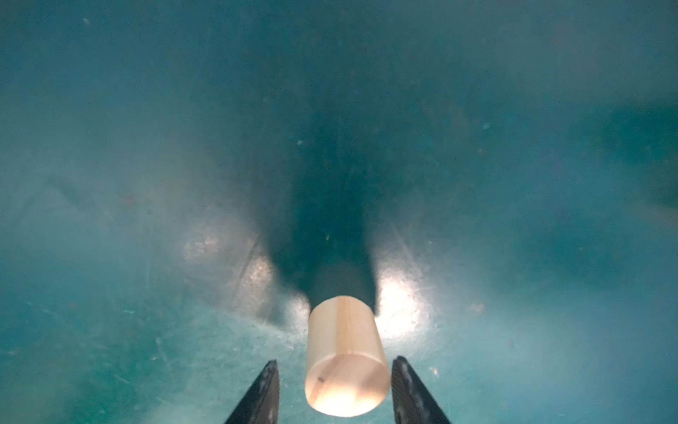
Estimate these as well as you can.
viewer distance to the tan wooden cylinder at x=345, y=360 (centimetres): 7.8
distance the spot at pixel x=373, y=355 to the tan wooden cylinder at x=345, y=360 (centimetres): 1.0
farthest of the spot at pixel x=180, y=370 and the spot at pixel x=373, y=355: spot at pixel x=180, y=370
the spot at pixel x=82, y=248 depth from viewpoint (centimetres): 9.2
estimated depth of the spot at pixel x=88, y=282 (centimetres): 9.8
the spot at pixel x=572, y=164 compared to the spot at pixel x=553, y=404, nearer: spot at pixel x=572, y=164
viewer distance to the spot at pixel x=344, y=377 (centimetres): 8.0
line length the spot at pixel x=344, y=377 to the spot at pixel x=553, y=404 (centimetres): 14.5
